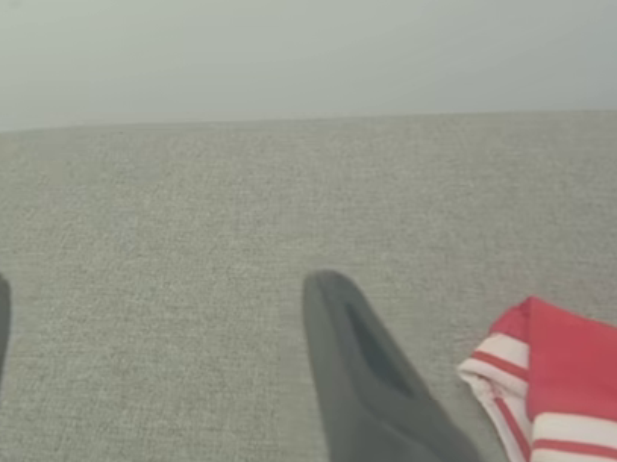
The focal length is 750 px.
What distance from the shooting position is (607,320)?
291 millimetres

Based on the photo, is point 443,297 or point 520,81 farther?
point 520,81

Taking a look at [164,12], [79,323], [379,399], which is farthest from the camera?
[164,12]

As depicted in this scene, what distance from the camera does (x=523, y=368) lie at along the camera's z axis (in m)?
0.252

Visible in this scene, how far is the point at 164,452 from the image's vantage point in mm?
241

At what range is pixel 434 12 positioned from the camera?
640mm

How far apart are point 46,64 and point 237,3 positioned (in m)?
0.194

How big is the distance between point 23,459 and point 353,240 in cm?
17.4

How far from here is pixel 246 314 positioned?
29.9 cm

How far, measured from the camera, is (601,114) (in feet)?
1.539

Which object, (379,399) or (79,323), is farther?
(79,323)

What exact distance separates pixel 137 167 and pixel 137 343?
6.71 inches

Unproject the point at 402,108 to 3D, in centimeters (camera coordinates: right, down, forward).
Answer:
(8.3, -11.0, 68.3)

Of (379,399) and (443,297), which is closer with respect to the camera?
(379,399)

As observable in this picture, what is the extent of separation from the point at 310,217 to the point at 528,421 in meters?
0.154

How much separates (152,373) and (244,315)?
0.046m

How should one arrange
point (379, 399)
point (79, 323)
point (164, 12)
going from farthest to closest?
point (164, 12), point (79, 323), point (379, 399)

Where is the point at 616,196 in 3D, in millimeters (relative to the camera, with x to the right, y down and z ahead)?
(142, -16, 370)

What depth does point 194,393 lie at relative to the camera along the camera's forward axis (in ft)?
0.864

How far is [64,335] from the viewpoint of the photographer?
293mm

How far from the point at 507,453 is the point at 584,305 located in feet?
0.278

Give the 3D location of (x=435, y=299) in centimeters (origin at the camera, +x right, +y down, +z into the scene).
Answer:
(5.0, 2.7, 30.4)

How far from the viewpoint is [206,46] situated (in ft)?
2.170
